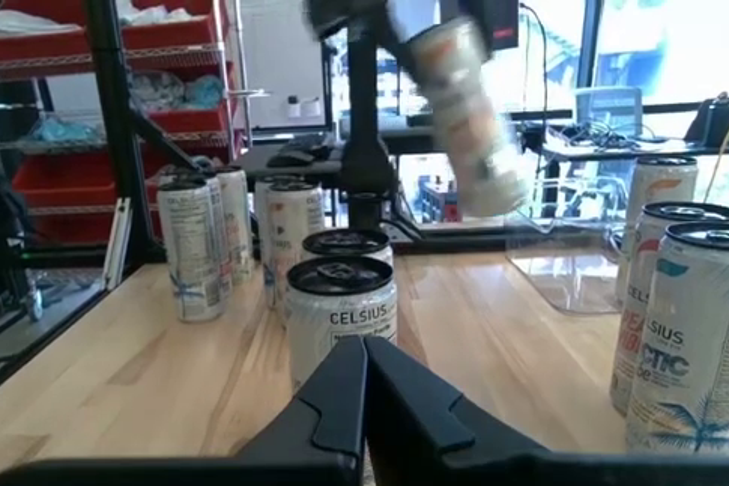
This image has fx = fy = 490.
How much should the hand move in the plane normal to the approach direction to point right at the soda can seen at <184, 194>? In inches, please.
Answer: It's 6.2in left and 1.9in down.
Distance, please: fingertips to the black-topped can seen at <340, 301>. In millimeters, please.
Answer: Around 86mm to the black-topped can seen at <340, 301>.
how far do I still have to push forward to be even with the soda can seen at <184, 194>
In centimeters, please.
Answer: The soda can seen at <184, 194> is 41.4cm ahead.
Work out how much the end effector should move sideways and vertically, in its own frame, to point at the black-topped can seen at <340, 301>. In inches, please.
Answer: Move 0.1in left and 0.9in down.
